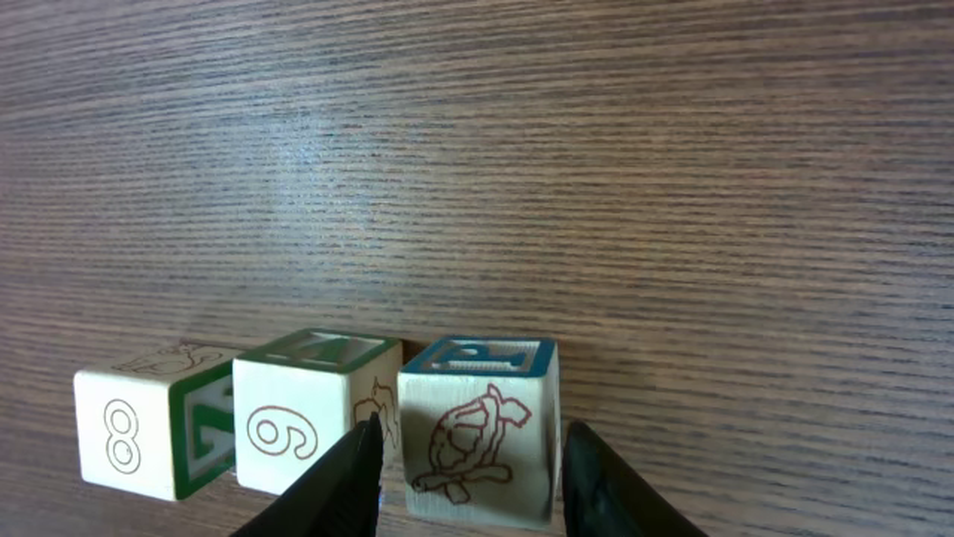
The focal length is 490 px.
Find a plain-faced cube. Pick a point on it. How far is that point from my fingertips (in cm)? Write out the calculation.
Where the fingertips would meet: pixel (471, 445), depth ≈ 9.5 cm
Plain-faced cube: pixel (154, 397), depth ≈ 11.2 cm
Forward = object depth - fingertip depth = 11.2 - 9.5 = 1.7 cm
Right of the fingertips ≈ -7.4 cm
Down from the fingertips ≈ -0.4 cm
Total distance = √(forward² + right² + down²) = √(1.7² + (-7.4)² + (-0.4)²) = 7.6 cm
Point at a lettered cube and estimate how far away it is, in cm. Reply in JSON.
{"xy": [316, 379], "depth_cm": 10.0}
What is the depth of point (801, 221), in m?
0.101
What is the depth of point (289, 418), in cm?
10.2
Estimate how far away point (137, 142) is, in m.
0.144
